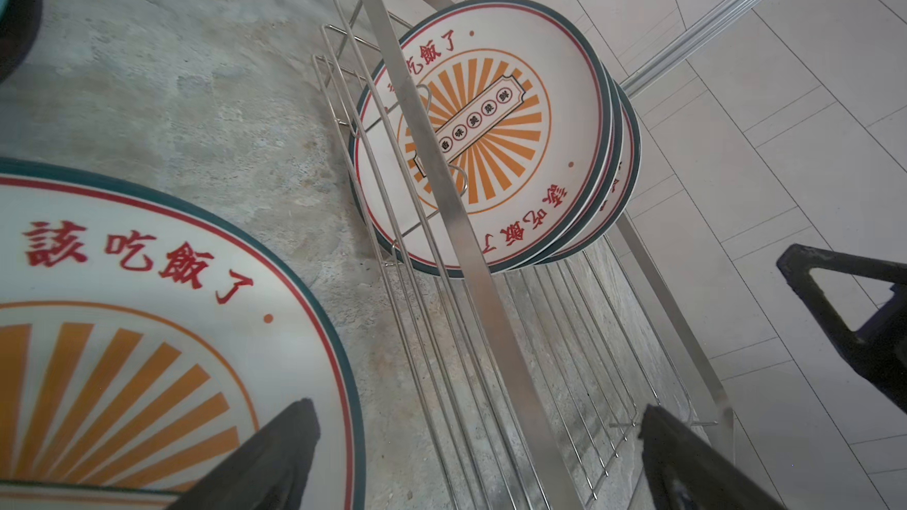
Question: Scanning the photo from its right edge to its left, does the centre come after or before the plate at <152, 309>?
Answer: before

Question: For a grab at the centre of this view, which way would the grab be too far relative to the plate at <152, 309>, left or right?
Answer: right

